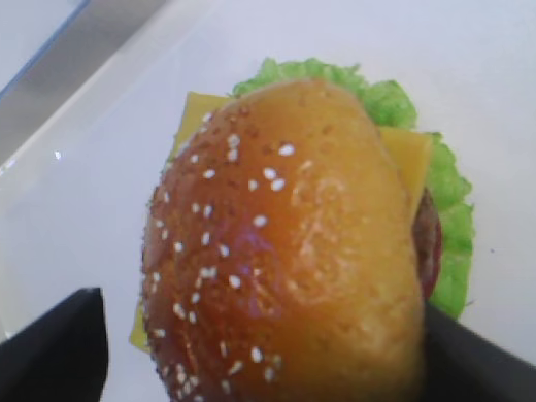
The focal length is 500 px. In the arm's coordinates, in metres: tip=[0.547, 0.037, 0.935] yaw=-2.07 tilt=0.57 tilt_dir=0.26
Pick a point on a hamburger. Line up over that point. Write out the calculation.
Hamburger: pixel (289, 272)
Where the gripper would land: (237, 340)
Gap right in the picture ≈ 0.023 m
Gap up in the picture ≈ 0.018 m
Picture right, in the arm's axes = (cos(yaw), sin(yaw)) = (cos(-2.07), sin(-2.07)) = (-0.479, -0.878)
Picture up, in the arm's axes = (-sin(yaw), cos(yaw)) = (0.878, -0.479)
Move = gap right × picture right + gap up × picture up = 0.023 × (-0.479, -0.878) + 0.018 × (0.878, -0.479) = (0.005, -0.029) m
Goal = tip + move = (0.547, 0.037) + (0.005, -0.029) = (0.552, 0.008) m
Length of the move = √(0.005² + (-0.029)²) = 0.029 m
Lined up before moving (within 0.02 m)? 0.029 ≥ 0.02, so no
